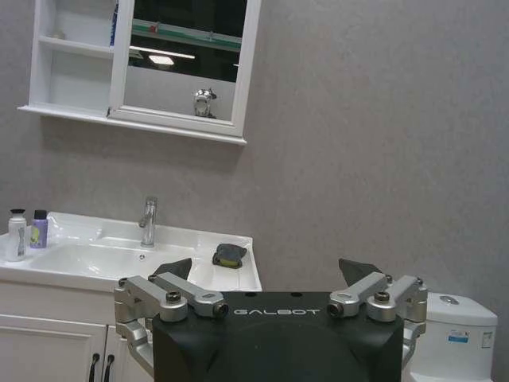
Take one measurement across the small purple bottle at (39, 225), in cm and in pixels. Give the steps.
Actual size: about 11.4 cm
Endpoints: (38, 248), (40, 210)
Size in the image = sqrt((40 - 38)^2 + (248 - 210)^2) = 38 px
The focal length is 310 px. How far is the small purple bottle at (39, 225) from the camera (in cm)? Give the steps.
Depth = focal length * actual size / size in the image = 310 * 11.4 / 38 = 93.0 cm
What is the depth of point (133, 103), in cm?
105.0
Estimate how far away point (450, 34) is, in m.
1.107
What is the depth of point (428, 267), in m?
1.220
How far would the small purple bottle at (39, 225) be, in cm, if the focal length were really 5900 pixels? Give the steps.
Depth = focal length * actual size / size in the image = 5900 * 11.4 / 38 = 1770.0 cm
